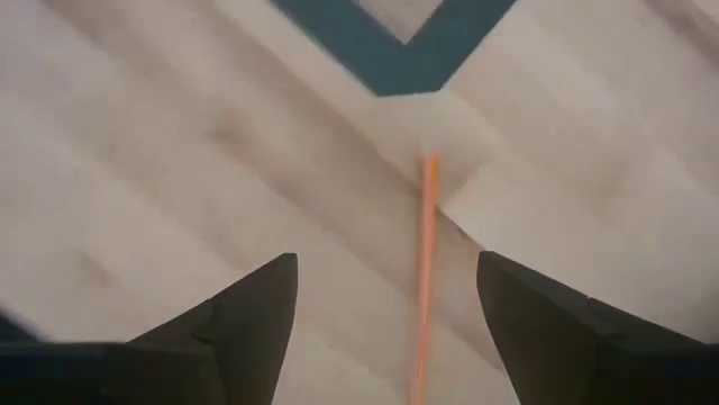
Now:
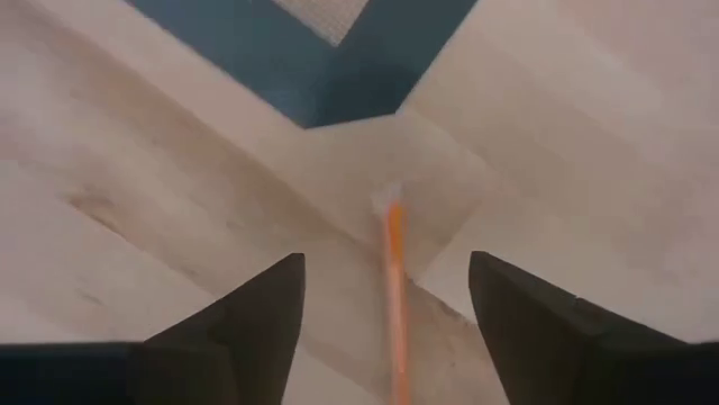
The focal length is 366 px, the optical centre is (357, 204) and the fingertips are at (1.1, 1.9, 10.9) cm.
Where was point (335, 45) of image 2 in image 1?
[404, 44]
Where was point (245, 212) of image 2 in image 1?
[330, 151]
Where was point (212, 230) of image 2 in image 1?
[306, 161]
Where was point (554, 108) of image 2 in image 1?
[545, 97]
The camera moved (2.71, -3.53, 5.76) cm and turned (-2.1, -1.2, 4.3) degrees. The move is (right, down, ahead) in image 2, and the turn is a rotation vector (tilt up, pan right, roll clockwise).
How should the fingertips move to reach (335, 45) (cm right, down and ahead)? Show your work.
Same point in image 1: (404, 44)
Lens distortion: small
Corrected for the turn = (404, 44) rotated by (2.1, 1.2, -4.3) degrees = (400, 24)
Parallax in x = 400 - 335 = 65 px
Pixels from centre = 400 - 357 = 43 px
Depth = (focal length * move right - pixels from centre * move ahead) / parallax = (366 * 2.71 - 43 * 5.76) / 65 = (991.86 - 247.68) / 65 = 744.18 / 65 = 11.4 cm
Right of the camera = (x - centre x) * depth / focal length = (335 - 357) * 11.4 / 366 = -0.7 cm
Down from the camera = (y - centre y) * depth / focal length = (45 - 204) * 11.4 / 366 = -5.0 cm
From the fingertips = (right, down, depth) - fingertips = (-0.7, -5.0, 11.4) - (1.1, 1.9, 10.9) = (-1.8, -6.9, 0.5) cm
Between the fingers? no
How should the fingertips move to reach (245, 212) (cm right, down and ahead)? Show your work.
Same point in image 1: (330, 151)
Lens distortion: small
Corrected for the turn = (330, 151) rotated by (2.1, 1.2, -4.3) degrees = (333, 139)
Parallax in x = 333 - 245 = 88 px
Pixels from centre = 333 - 357 = -24 px
Depth = (focal length * move right - pixels from centre * move ahead) / parallax = (366 * 2.71 - (-24) * 5.76) / 88 = (991.86 - (-138.24)) / 88 = 1130.1 / 88 = 12.8 cm
Right of the camera = (x - centre x) * depth / focal length = (245 - 357) * 12.8 / 366 = -3.9 cm
Down from the camera = (y - centre y) * depth / focal length = (212 - 204) * 12.8 / 366 = 0.3 cm
From the fingertips = (right, down, depth) - fingertips = (-3.9, 0.3, 12.8) - (1.1, 1.9, 10.9) = (-5.0, -1.6, 1.9) cm
Between the fingers? no
